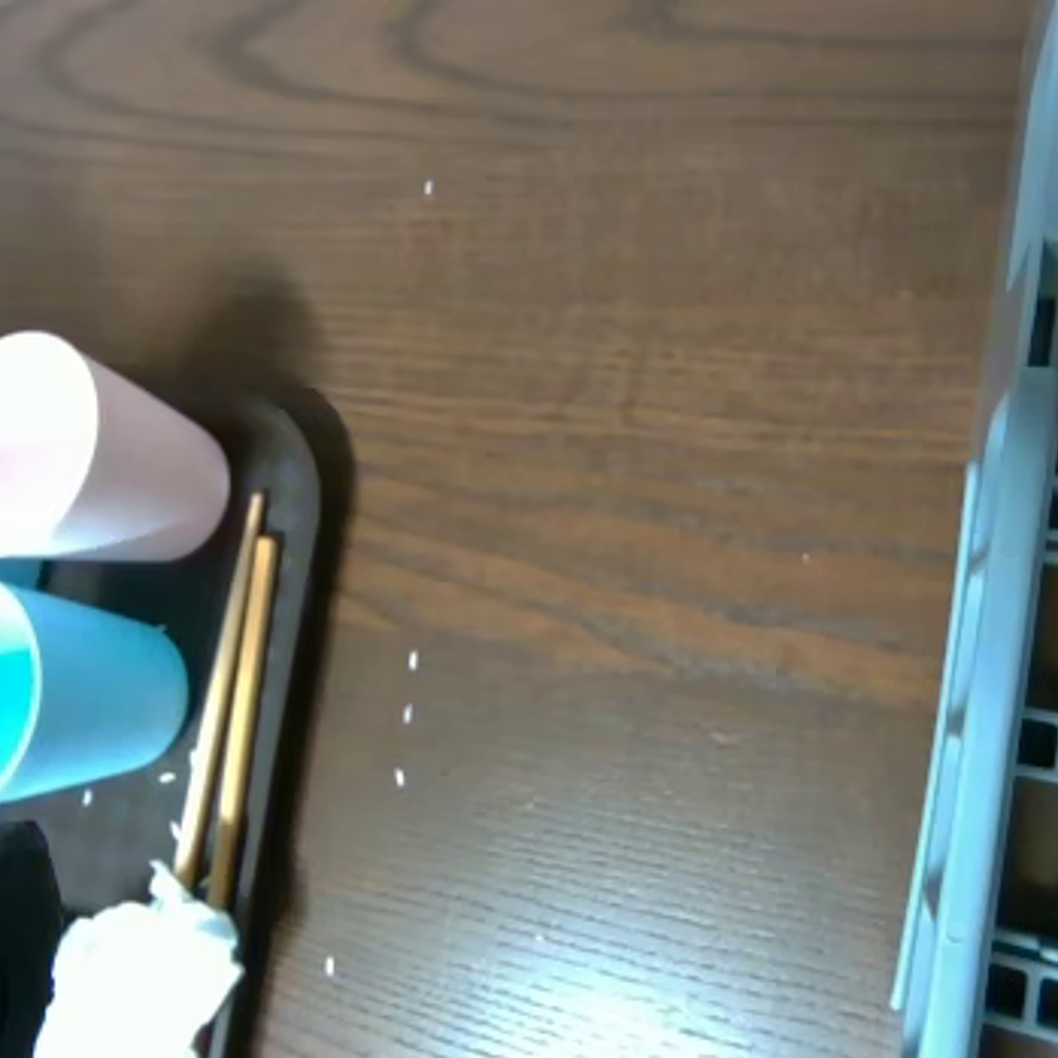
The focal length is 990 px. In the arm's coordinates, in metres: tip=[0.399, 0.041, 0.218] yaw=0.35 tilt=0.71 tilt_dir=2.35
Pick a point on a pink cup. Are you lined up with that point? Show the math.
Pink cup: at (74, 471)
Where the gripper would land if it went straight down: (819, 796)
Offset right in the picture ≈ -0.225 m
Offset up in the picture ≈ 0.100 m
Picture right, in the arm's axes = (cos(yaw), sin(yaw)) = (cos(0.35), sin(0.35)) = (0.939, 0.343)
Picture up, in the arm's axes = (-sin(yaw), cos(yaw)) = (-0.343, 0.939)
Move = offset right × picture right + offset up × picture up = -0.225 × (0.939, 0.343) + 0.100 × (-0.343, 0.939) = (-0.246, 0.017) m
Goal = tip + move = (0.399, 0.041) + (-0.246, 0.017) = (0.153, 0.058) m
Distance to move = √((-0.246)² + 0.017²) = 0.247 m
Lined up (within 0.02 m)? 0.247 ≥ 0.02, so no
